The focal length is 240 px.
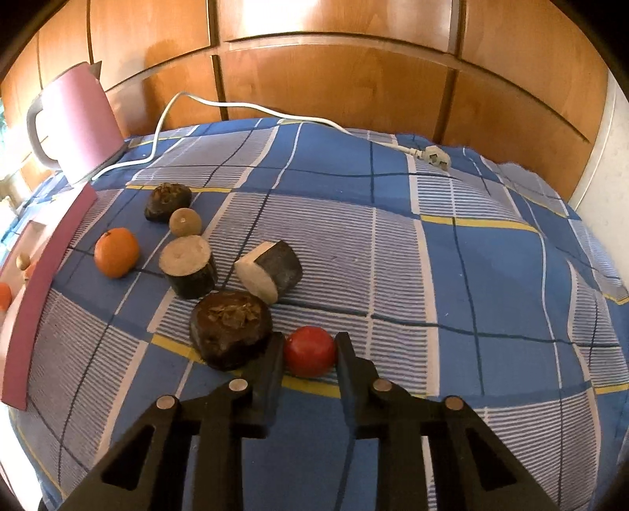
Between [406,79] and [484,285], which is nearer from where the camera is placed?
[484,285]

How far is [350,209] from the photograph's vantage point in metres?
0.200

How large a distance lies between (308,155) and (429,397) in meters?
0.260

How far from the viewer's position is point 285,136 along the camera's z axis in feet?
0.908

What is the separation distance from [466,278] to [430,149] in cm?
18.1

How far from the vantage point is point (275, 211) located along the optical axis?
199mm

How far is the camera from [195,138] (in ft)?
1.040

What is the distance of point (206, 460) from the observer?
44 mm

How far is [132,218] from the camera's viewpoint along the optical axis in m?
0.198

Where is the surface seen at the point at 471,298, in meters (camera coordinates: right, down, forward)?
(0.117, 0.017, 0.146)

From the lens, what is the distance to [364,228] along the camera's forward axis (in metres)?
0.186

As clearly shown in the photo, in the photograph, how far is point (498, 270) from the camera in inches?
6.31

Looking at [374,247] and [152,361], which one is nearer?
[152,361]

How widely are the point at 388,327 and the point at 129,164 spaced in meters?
0.420

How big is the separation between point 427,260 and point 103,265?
24.8 centimetres

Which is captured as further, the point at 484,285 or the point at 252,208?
the point at 252,208

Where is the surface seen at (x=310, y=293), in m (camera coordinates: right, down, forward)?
(0.001, 0.012, 0.149)

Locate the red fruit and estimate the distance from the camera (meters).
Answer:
(309, 350), 0.105 meters
